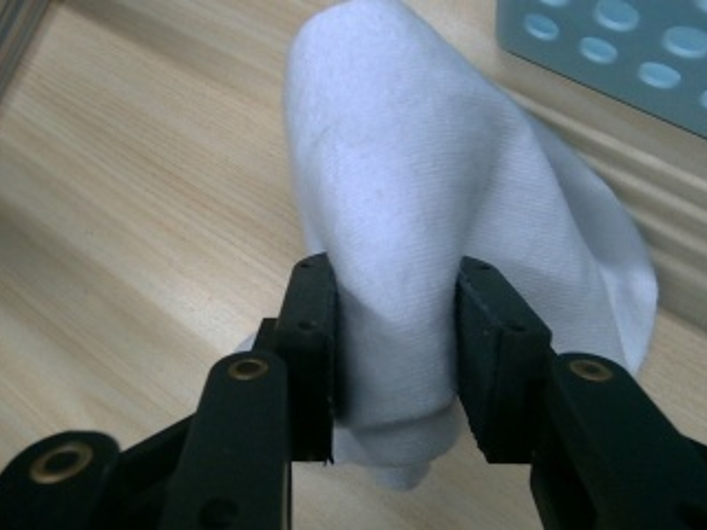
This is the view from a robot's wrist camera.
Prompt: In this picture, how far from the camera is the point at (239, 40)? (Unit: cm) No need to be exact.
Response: Maybe 17 cm.

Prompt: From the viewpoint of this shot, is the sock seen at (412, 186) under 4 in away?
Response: yep

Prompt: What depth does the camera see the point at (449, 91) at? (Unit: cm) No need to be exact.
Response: It's 8 cm away.

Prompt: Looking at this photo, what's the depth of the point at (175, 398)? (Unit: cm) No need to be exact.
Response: That's 16 cm.

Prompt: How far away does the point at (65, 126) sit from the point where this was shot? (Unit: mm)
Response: Somewhere near 180 mm.

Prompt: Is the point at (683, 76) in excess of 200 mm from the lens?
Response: nope

